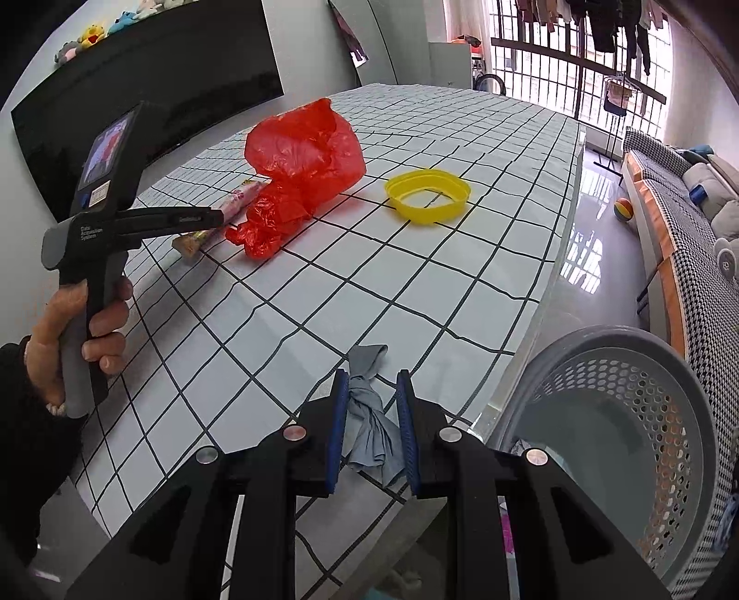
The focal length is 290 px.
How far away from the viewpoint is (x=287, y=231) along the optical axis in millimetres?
229

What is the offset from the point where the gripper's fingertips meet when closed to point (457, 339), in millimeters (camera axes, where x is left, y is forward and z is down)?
(-50, 30, -22)

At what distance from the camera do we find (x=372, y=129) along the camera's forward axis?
0.42 m

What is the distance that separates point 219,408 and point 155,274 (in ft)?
0.68

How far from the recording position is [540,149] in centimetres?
33.0

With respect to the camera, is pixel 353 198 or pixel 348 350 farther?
pixel 353 198

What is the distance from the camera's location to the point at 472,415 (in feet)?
0.39

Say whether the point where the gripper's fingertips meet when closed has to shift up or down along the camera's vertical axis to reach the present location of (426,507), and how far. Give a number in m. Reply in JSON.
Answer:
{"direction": "down", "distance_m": 0.055}

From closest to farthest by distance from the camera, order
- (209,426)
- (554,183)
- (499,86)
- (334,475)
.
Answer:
(334,475) < (209,426) < (554,183) < (499,86)

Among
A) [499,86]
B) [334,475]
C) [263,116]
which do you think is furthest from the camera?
[499,86]

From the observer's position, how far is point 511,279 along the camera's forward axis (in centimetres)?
18.1

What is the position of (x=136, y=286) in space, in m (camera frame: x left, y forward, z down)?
(0.272, 0.247, -0.033)

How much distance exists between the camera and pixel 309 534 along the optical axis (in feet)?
0.34

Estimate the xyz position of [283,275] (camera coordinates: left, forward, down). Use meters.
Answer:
(0.068, 0.213, -0.031)

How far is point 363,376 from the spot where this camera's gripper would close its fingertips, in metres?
0.02

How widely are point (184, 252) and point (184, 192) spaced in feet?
0.95

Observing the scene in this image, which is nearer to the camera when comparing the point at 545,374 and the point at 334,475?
the point at 334,475

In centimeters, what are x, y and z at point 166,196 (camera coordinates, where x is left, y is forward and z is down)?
(40.2, 41.5, -23.2)

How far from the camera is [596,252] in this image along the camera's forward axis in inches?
46.94

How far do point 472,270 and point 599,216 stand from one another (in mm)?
2018

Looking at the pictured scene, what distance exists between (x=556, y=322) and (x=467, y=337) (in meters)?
1.08

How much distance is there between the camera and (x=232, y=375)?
0.16 m

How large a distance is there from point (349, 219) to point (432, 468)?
0.22 m

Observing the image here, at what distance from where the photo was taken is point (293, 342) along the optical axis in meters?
0.17

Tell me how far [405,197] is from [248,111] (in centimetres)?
161.6

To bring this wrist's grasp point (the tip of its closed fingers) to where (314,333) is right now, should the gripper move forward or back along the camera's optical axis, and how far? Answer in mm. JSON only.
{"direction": "forward", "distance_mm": 47}
